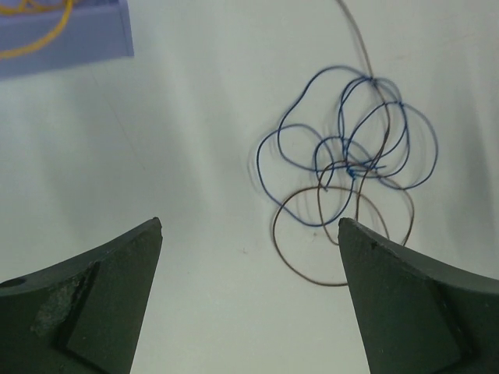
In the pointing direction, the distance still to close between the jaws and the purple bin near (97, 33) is 11.1 centimetres.
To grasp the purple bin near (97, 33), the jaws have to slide left.
